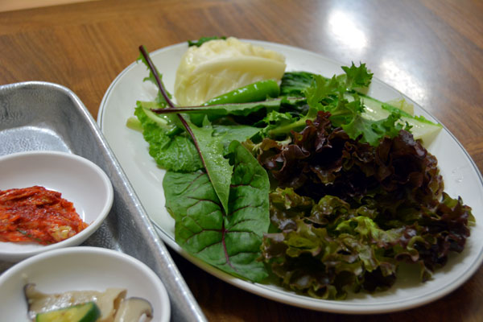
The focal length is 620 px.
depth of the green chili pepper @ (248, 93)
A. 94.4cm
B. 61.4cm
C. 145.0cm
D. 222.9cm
B
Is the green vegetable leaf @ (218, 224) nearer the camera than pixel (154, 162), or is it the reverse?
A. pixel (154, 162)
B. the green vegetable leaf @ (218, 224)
B
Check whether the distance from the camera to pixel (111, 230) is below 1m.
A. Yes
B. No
A
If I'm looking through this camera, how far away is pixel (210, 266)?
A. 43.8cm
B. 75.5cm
A
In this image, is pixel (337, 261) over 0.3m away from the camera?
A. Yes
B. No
A
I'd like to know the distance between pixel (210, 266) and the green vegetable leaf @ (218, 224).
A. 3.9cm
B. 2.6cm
A
